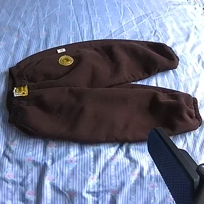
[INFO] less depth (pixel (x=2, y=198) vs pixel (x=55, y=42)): pixel (x=2, y=198)
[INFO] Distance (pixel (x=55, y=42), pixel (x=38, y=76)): 17.1 cm
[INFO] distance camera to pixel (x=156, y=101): 50.8 cm
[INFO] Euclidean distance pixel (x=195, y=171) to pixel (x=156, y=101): 44.8 cm
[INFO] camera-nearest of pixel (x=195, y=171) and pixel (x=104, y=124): pixel (x=195, y=171)
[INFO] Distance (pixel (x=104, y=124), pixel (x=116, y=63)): 19.4 cm
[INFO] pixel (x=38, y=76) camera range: 49.1 cm
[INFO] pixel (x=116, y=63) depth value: 55.1 cm
